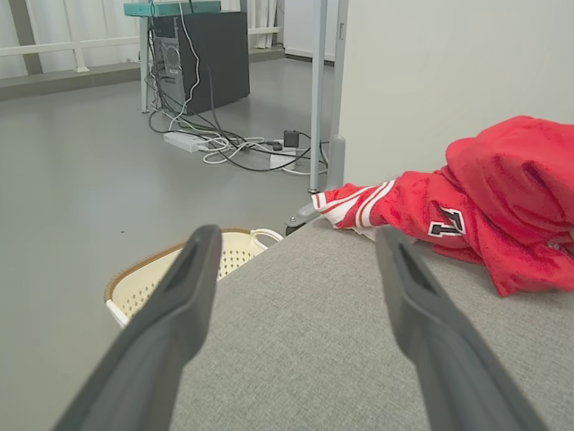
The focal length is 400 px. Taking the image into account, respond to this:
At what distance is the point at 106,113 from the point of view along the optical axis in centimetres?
215.4

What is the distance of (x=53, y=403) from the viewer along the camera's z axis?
700 mm

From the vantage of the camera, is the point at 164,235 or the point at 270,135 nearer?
the point at 164,235

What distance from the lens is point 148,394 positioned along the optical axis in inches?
2.60

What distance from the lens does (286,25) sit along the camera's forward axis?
3319 mm

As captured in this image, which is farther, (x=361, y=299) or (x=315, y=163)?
(x=315, y=163)

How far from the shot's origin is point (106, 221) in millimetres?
1200

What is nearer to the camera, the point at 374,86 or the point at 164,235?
the point at 374,86

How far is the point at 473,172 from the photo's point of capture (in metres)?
0.308

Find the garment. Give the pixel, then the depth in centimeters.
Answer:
(525,197), 27.8 centimeters

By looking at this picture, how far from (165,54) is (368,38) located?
4.166ft

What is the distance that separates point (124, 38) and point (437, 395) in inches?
117.37

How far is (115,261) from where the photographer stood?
1026 millimetres

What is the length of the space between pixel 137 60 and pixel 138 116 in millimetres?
912

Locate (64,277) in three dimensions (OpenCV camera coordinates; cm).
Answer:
(-53.6, 15.0, 99.4)

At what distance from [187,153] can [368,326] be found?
143.8 centimetres

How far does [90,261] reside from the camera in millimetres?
1037

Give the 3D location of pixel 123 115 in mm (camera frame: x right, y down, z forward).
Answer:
(-843, -518, 2114)
